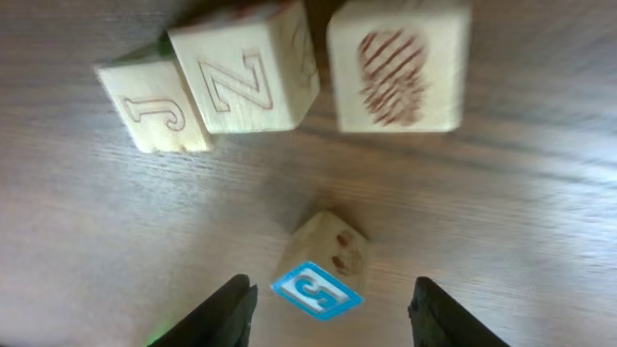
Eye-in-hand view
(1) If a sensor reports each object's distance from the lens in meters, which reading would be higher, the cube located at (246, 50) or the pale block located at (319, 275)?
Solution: the pale block
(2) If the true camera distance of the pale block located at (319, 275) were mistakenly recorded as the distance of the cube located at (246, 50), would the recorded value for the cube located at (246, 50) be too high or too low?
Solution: too high
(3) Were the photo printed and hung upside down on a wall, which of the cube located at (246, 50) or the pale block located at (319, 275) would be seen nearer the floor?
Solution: the cube
